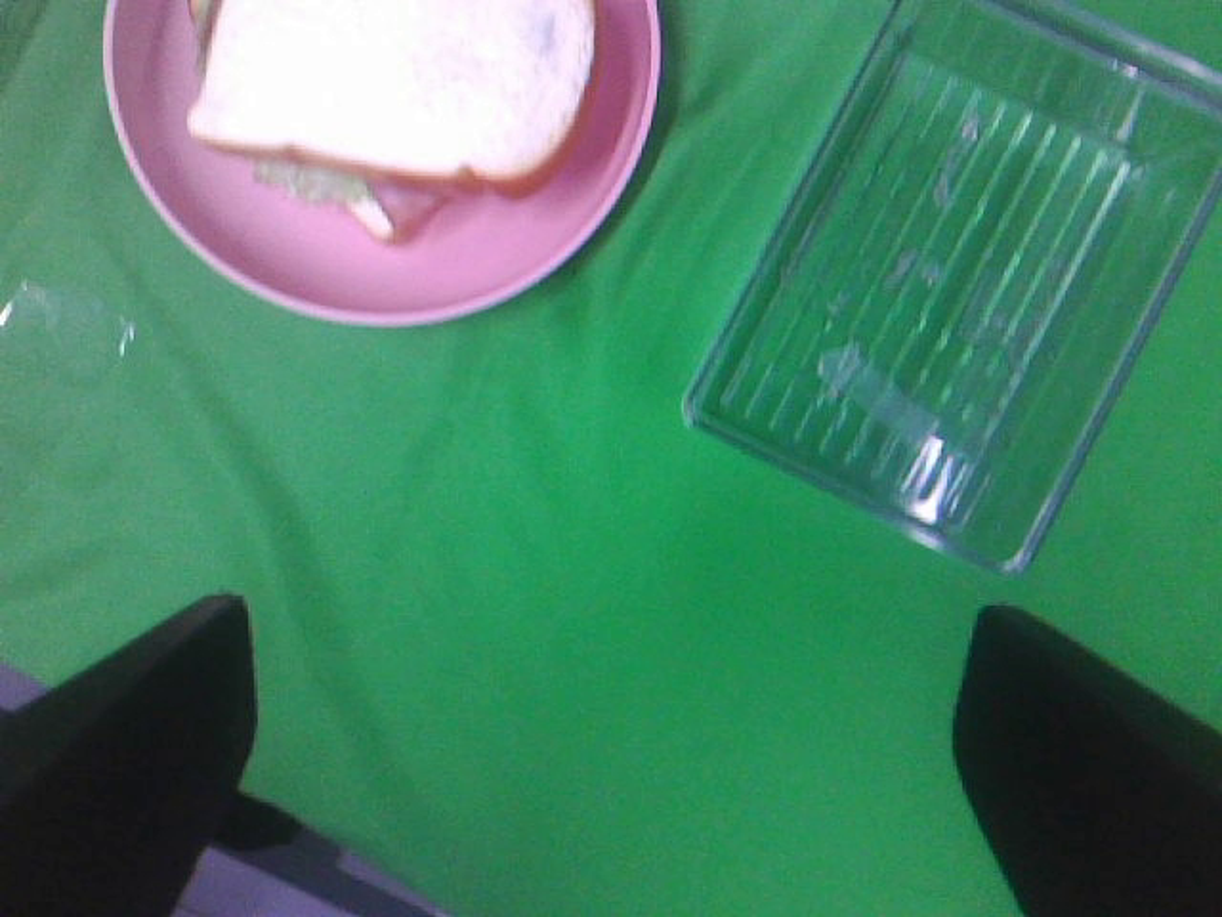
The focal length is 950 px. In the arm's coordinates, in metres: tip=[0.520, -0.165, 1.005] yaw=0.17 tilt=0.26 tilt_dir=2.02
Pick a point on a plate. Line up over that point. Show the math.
Plate: at (485, 247)
Going straight down, the gripper lands at: (643, 424)
Gap right in the picture ~ -0.064 m
Gap up in the picture ~ 0.070 m
Picture right, in the arm's axes = (cos(yaw), sin(yaw)) = (cos(0.17), sin(0.17)) = (0.986, 0.169)
Picture up, in the arm's axes = (-sin(yaw), cos(yaw)) = (-0.169, 0.986)
Move = gap right * picture right + gap up * picture up = -0.064 * (0.986, 0.169) + 0.070 * (-0.169, 0.986) = (-0.075, 0.058) m
Target = tip + move = (0.520, -0.165) + (-0.075, 0.058) = (0.445, -0.107) m
Distance to move = sqrt((-0.075)**2 + 0.058**2) = 0.095 m
Lined up before moving (within 0.02 m)? 0.095 >= 0.02, so no
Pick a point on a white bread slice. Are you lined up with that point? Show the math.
White bread slice: at (379, 86)
Going straight down, the gripper lands at: (643, 424)
Gap right in the picture ~ -0.097 m
Gap up in the picture ~ 0.123 m
Picture right, in the arm's axes = (cos(yaw), sin(yaw)) = (cos(0.17), sin(0.17)) = (0.986, 0.169)
Picture up, in the arm's axes = (-sin(yaw), cos(yaw)) = (-0.169, 0.986)
Move = gap right * picture right + gap up * picture up = -0.097 * (0.986, 0.169) + 0.123 * (-0.169, 0.986) = (-0.116, 0.105) m
Target = tip + move = (0.520, -0.165) + (-0.116, 0.105) = (0.404, -0.060) m
Distance to move = sqrt((-0.116)**2 + 0.105**2) = 0.156 m
Lined up (within 0.02 m)? 0.156 >= 0.02, so no
